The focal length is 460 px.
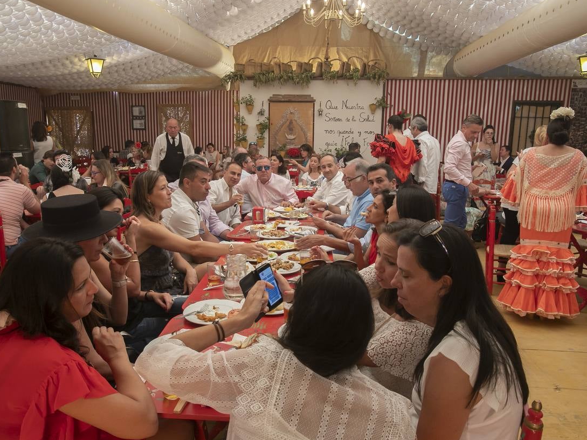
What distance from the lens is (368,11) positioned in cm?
1163

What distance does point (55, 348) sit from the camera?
1358 millimetres

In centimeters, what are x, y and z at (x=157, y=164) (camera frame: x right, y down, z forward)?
(-251, -102, 843)

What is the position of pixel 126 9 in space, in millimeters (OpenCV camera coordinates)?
(-2000, -2529, 5467)

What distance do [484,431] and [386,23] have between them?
11.8 m

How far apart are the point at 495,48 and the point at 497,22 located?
0.48m

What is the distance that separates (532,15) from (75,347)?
7178 mm

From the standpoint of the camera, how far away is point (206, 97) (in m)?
12.9

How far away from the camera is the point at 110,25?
5.38 meters

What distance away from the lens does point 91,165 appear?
596cm

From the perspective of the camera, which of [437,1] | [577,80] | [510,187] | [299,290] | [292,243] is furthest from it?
[577,80]

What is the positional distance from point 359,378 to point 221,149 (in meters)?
12.0

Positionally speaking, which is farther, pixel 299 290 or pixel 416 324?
pixel 416 324

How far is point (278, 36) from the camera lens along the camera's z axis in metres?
12.5

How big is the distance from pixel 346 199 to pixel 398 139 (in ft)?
4.01

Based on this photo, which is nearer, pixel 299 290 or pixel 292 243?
pixel 299 290

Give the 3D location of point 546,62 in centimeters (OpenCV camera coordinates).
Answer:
(558, -347, 1030)

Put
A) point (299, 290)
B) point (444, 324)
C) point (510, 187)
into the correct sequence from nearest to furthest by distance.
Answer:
point (299, 290) → point (444, 324) → point (510, 187)

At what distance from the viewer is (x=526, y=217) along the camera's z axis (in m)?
4.29

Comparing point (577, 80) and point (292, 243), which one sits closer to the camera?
point (292, 243)

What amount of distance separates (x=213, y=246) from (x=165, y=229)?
363 mm

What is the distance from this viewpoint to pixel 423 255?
5.31 feet

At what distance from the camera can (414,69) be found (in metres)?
12.2
